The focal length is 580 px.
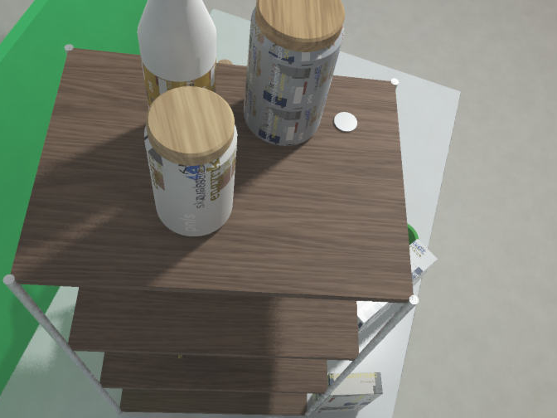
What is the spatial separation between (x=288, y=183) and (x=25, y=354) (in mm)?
796

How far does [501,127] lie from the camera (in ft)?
7.611

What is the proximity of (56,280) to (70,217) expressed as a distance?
0.194 feet

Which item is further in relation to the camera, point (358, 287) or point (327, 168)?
point (327, 168)

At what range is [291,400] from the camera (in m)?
1.119

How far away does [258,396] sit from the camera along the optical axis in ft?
3.662

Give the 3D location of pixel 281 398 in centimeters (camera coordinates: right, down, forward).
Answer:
(0.6, 36.4, 111.9)

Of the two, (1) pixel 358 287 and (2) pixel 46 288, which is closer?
(1) pixel 358 287

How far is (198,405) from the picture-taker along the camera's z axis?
3.604 ft

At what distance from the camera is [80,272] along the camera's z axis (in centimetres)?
50.3

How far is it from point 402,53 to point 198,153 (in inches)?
86.93

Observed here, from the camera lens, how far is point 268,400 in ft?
3.658

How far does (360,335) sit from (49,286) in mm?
802

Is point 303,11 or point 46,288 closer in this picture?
point 303,11

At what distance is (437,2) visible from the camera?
2621mm

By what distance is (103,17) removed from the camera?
1293 mm

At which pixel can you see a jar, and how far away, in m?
[291,67], 0.477 m

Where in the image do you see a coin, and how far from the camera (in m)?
(345,122), 0.604 m

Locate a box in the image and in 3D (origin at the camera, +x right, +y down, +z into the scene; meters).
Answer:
(351, 392), at (0.121, 0.307, 0.966)

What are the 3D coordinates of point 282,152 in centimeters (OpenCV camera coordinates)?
(0.4, -5.7, 58.1)
